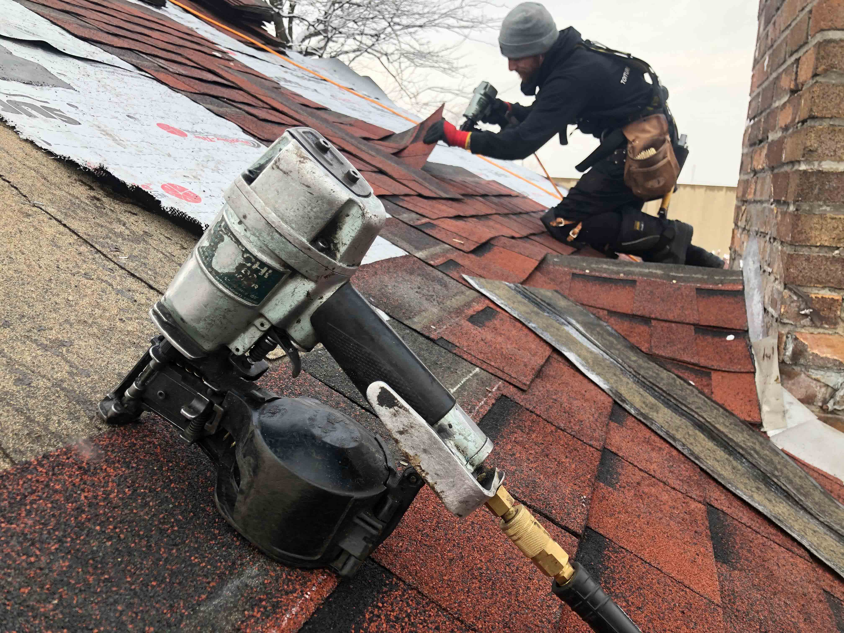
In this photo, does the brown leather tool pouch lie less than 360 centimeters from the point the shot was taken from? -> Yes
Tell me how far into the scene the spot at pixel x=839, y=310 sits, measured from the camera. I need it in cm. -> 152
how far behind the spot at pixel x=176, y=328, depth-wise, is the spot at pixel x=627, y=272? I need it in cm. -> 99
